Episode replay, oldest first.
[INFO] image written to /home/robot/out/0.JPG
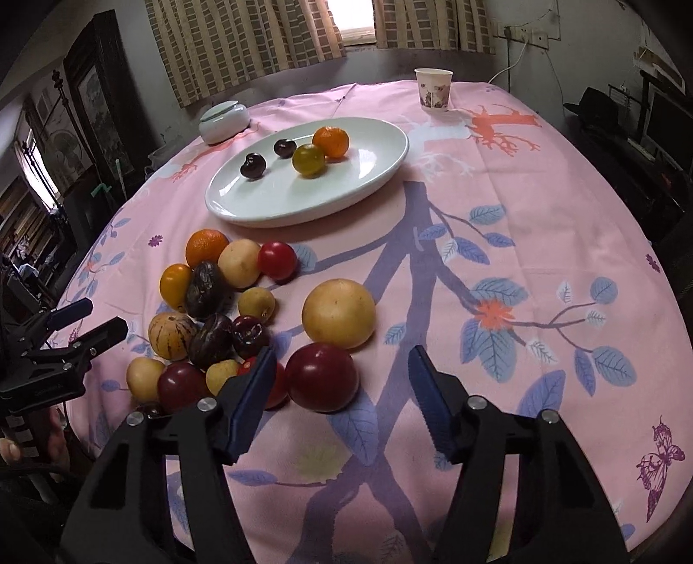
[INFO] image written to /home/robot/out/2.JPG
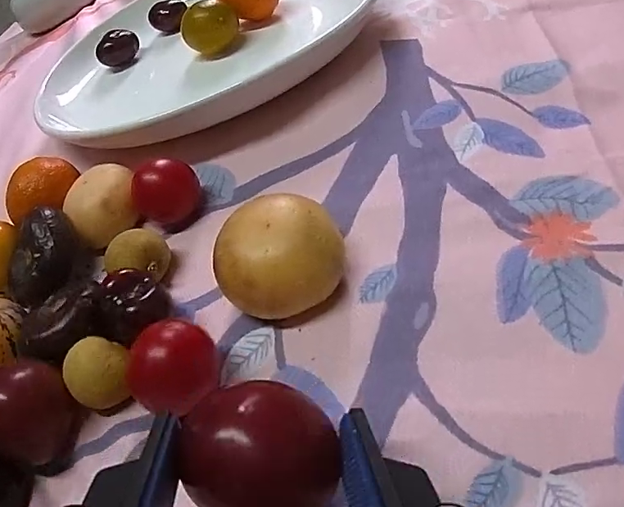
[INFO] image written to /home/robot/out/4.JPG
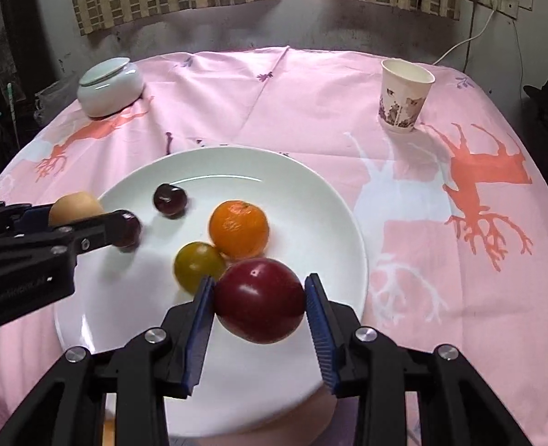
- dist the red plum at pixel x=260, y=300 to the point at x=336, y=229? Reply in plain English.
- Estimated: 127 mm.
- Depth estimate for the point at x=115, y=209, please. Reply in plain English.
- It's about 248 mm away.
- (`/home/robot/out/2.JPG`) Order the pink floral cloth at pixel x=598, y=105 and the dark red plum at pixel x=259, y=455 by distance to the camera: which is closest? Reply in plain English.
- The dark red plum is closer to the camera.
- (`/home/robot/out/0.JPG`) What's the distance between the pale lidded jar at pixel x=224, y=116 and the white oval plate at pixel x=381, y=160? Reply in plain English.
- Around 473 mm, point to point.
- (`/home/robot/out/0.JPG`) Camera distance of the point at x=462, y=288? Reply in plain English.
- The point at x=462, y=288 sits about 174 mm away.
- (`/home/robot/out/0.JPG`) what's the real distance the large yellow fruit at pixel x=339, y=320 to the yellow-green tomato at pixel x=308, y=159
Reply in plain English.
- 211 mm
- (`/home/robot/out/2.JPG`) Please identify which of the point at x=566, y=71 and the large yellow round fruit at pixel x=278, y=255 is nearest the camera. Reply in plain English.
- It's the large yellow round fruit at pixel x=278, y=255.
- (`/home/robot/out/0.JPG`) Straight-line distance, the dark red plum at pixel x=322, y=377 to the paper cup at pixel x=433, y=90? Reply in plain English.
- I get 494 mm.
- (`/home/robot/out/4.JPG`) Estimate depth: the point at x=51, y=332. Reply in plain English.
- Depth: 186 mm.
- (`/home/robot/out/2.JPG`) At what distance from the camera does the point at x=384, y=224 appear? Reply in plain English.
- It's 194 mm away.
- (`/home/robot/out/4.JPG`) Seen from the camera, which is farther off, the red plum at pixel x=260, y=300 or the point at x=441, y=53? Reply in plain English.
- The point at x=441, y=53 is the farther one.
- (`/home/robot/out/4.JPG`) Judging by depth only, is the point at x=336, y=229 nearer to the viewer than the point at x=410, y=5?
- yes
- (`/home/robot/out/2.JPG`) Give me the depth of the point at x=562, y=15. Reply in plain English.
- The depth is 257 mm.
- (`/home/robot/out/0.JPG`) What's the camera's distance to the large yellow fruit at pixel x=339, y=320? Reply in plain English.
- I'd say 151 mm.
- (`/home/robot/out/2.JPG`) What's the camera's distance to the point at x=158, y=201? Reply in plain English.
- I'd say 217 mm.
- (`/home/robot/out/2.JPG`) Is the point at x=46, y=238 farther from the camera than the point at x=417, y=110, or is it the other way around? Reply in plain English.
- It would be the point at x=417, y=110.
